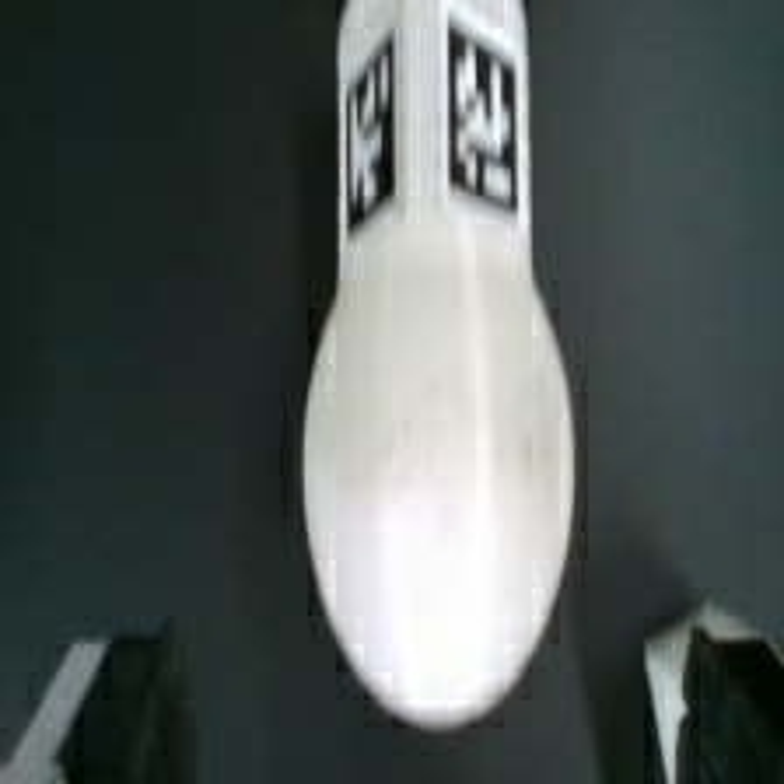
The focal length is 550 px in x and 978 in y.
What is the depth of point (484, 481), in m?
0.100
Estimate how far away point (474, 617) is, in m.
0.103
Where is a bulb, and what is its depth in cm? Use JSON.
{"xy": [435, 421], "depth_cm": 10.0}
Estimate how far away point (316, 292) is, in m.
0.158
